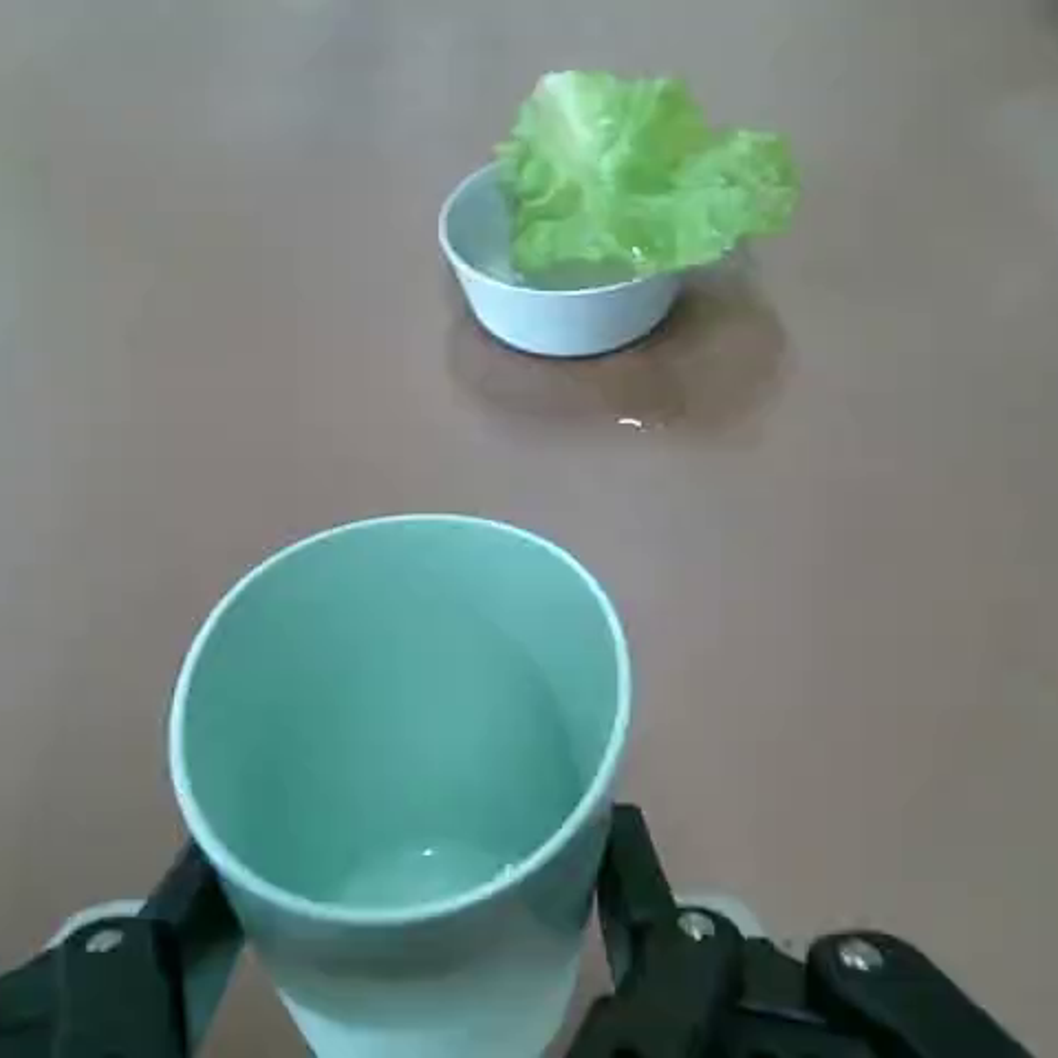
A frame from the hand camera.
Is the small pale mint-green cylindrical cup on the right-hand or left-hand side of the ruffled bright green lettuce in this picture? left
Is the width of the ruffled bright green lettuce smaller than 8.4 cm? no
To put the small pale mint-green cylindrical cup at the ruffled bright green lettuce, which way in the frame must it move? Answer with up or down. up
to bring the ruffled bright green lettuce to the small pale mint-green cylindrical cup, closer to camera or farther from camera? closer
